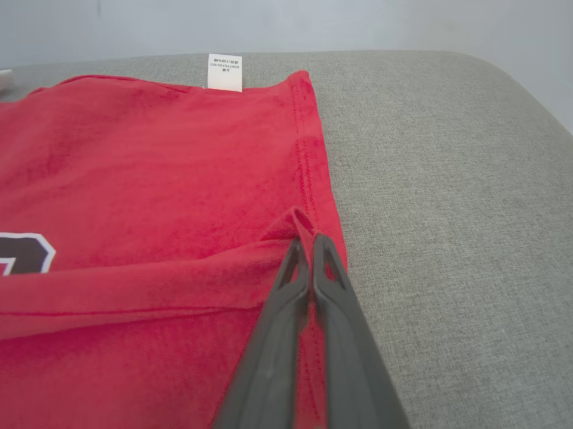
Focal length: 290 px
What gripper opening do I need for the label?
About 1.0 inches.
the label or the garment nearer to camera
The garment.
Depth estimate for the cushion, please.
About 7.3 inches.
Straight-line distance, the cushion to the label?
About 8.2 inches.
